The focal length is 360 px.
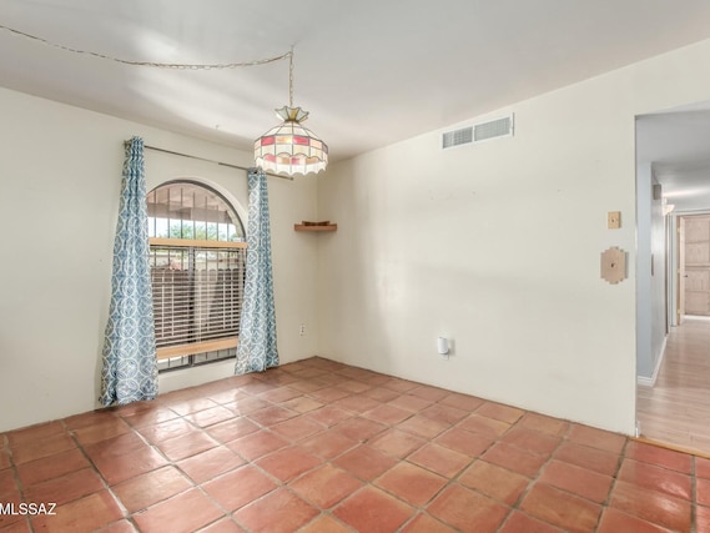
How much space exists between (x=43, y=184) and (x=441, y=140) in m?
3.62

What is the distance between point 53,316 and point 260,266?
6.38 ft

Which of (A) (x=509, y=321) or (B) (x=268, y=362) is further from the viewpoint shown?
(B) (x=268, y=362)

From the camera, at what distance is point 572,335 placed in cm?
295

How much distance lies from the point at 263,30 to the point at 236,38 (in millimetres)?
194

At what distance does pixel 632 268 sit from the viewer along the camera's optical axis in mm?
2698

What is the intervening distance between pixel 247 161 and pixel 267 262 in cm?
126

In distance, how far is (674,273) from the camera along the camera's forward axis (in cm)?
740

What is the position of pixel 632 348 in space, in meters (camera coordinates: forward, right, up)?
(2.68, 2.01, -0.60)

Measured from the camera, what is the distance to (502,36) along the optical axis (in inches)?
88.8

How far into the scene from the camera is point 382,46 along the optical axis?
2324mm

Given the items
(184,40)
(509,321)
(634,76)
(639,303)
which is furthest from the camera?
(639,303)

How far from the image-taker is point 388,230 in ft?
14.0

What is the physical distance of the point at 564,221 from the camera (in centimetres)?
298

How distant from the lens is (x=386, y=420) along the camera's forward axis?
9.99 feet

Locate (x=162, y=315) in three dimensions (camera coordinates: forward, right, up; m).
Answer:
(3.77, -2.01, -0.51)

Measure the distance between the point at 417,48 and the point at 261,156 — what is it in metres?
1.22

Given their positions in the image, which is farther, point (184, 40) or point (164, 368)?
point (164, 368)

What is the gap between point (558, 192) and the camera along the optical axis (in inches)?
118

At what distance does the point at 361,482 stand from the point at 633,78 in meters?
3.31

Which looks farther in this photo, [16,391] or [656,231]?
[656,231]

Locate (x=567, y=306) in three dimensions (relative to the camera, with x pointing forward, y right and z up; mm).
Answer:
(2973, 1711, -323)

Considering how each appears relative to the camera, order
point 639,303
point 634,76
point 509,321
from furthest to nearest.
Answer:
point 639,303
point 509,321
point 634,76
